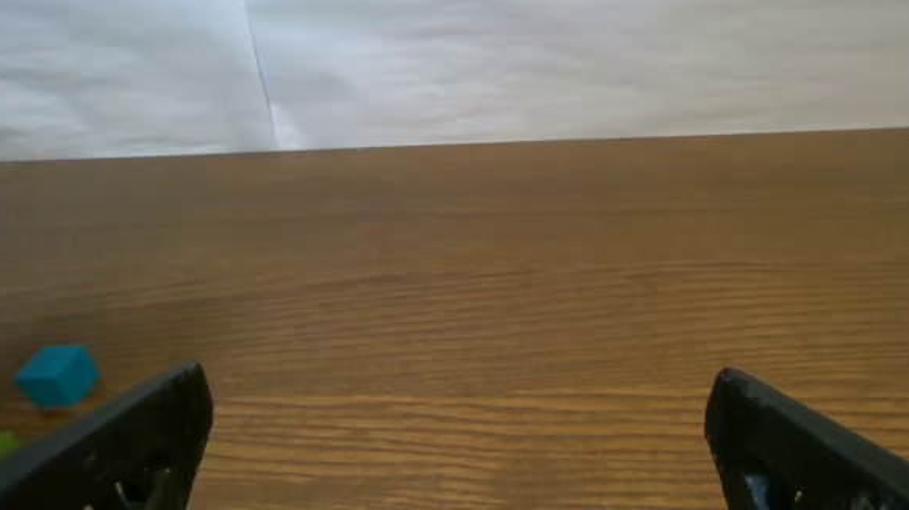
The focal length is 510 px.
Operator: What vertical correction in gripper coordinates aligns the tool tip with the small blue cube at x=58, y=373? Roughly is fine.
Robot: Move the gripper 0.15 m down.
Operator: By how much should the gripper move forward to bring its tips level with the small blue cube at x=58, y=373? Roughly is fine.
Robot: I'd say 0.15 m.
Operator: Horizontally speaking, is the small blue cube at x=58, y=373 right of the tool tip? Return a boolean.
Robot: False
